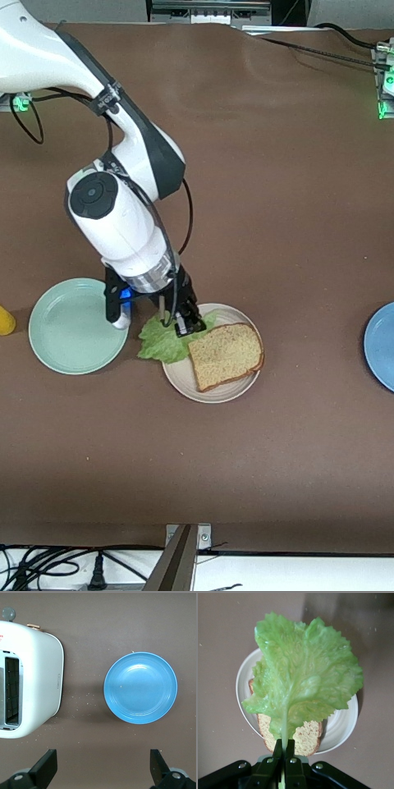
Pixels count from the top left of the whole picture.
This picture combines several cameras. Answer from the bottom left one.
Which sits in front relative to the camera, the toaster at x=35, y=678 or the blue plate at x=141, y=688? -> The toaster is in front.
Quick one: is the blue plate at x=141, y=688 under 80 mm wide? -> no
